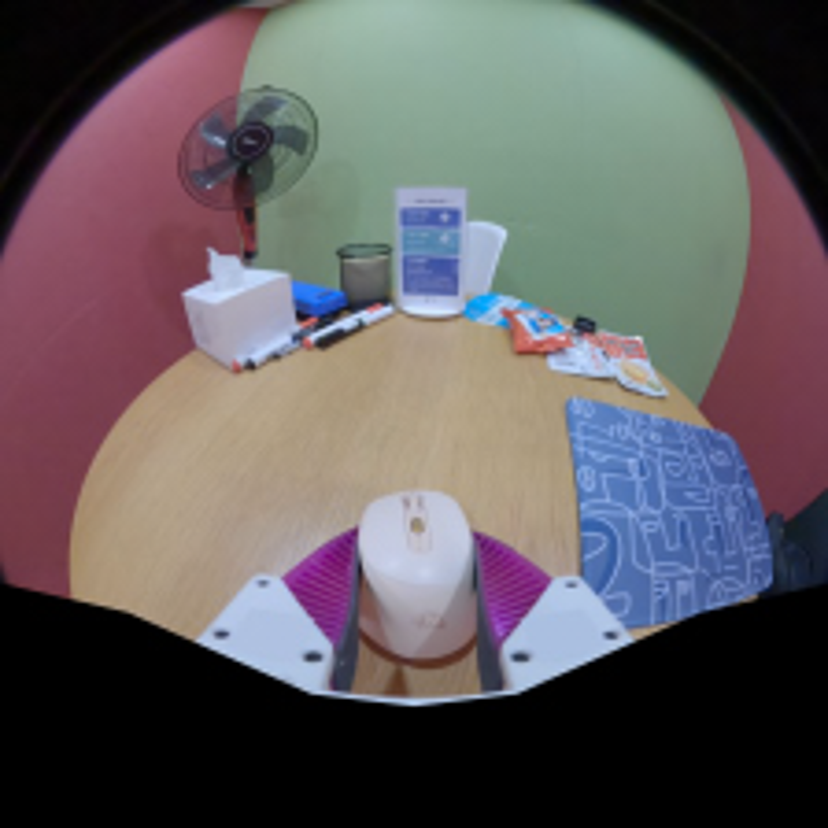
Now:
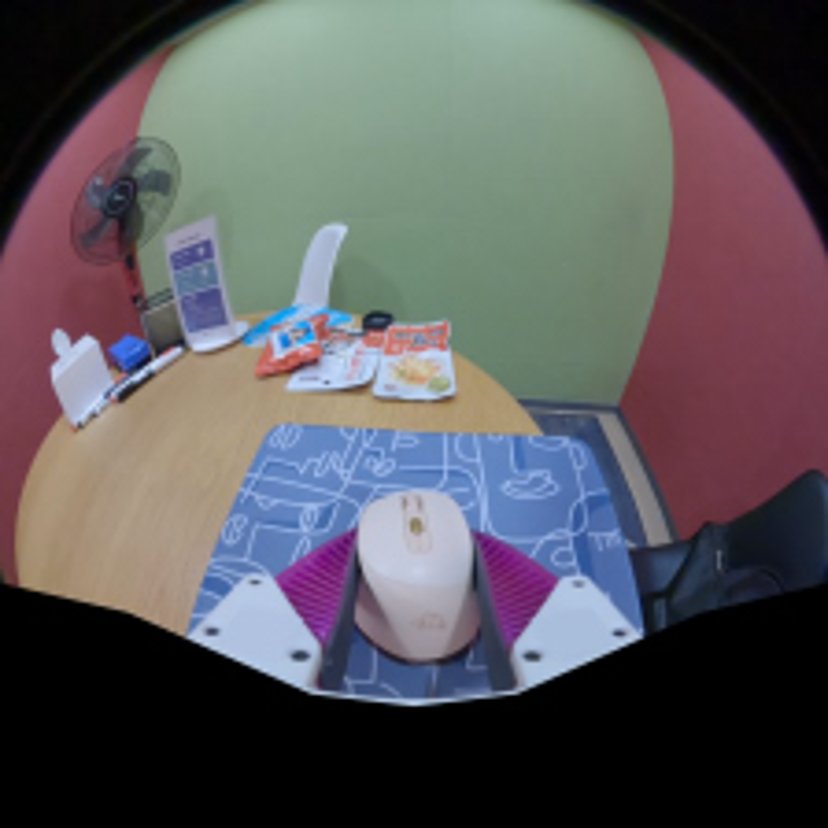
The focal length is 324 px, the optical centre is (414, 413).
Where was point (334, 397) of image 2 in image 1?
[593, 382]
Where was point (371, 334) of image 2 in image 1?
[589, 336]
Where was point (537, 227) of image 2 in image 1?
[645, 258]
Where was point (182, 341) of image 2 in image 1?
[392, 302]
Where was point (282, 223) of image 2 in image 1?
hidden
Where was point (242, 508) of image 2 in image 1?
[584, 461]
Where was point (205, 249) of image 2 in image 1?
[450, 216]
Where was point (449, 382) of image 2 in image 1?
[659, 386]
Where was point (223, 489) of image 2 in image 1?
[553, 446]
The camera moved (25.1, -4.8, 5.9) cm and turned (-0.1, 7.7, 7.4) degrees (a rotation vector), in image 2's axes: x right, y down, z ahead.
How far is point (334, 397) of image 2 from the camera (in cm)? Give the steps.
Same point in image 1: (593, 382)
Lens distortion: too large to triangulate
Depth by eye ~ 32.9 cm
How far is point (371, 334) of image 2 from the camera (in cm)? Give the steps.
Same point in image 1: (589, 336)
Lens distortion: too large to triangulate
Depth by eye ~ 41.8 cm
